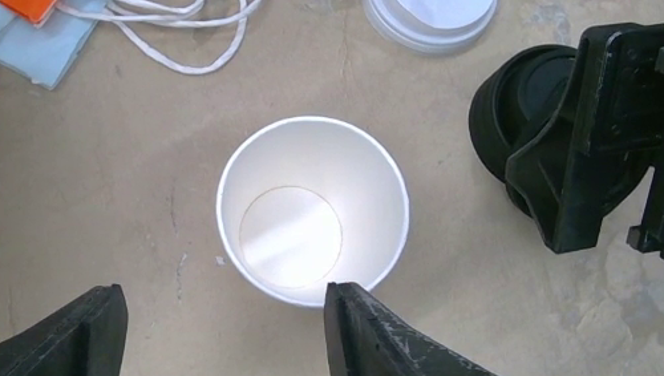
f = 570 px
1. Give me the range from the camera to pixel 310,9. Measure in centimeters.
Depth: 38.5 centimeters.
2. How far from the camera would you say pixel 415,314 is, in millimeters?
352 millimeters, roughly.
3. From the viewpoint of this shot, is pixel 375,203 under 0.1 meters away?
no
